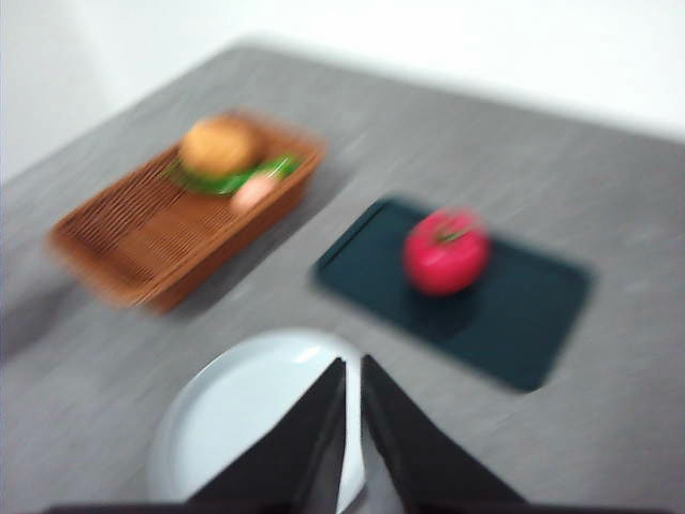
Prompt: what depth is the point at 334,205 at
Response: Looks like 24.6 in.

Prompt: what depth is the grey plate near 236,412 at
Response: Looks like 17.3 in.

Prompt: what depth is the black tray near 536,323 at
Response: Looks like 18.3 in.

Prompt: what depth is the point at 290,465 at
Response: Looks like 3.0 in.

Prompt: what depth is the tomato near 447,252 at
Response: Looks like 18.0 in.

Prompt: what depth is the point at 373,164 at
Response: Looks like 26.6 in.

